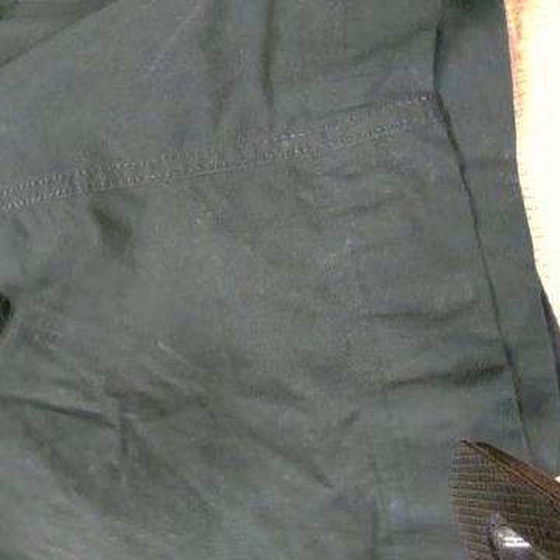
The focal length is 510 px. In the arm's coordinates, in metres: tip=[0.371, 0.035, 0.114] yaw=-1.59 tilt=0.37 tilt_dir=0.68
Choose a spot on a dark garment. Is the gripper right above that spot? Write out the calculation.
Dark garment: at (128, 243)
Going straight down, the gripper lands at: (291, 317)
Error right in the picture ~ -0.075 m
Error up in the picture ~ 0.030 m
Picture right, in the arm's axes = (cos(yaw), sin(yaw)) = (cos(-1.59), sin(-1.59)) = (-0.019, -1.000)
Picture up, in the arm's axes = (-sin(yaw), cos(yaw)) = (1.000, -0.019)
Move = error right * picture right + error up * picture up = -0.075 * (-0.019, -1.000) + 0.030 * (1.000, -0.019) = (0.031, 0.074) m
Goal = tip + move = (0.371, 0.035) + (0.031, 0.074) = (0.402, 0.109) m
Length of the move = sqrt(0.031**2 + 0.074**2) = 0.080 m
Lined up (within 0.02 m)? 0.080 >= 0.02, so no
